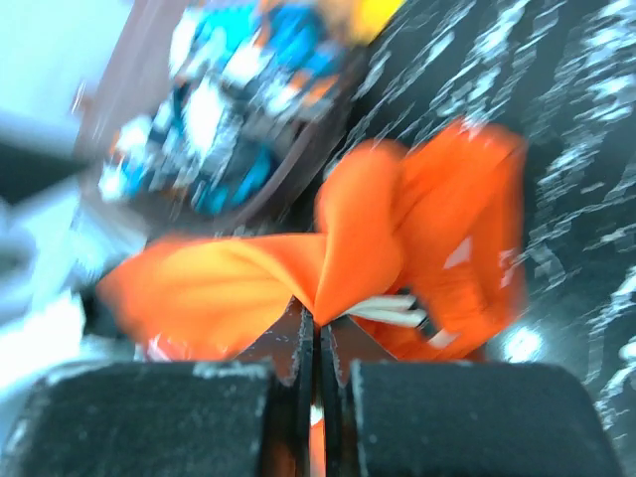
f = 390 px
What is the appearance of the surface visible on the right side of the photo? The surface is dark with white, marble-like veining.
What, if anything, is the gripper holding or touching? The gripper is holding a piece of bright orange fabric.
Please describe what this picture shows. A gripper holds bright orange fabric over a dark, white-veined surface, beside a brown container filled with blue, white and orange items.
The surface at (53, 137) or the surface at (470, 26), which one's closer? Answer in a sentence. Comparing the surface at (470, 26) and the surface at (53, 137), the smaller distance from the camera belongs to the surface at (470, 26).
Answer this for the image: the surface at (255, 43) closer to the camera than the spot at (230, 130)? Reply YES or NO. YES
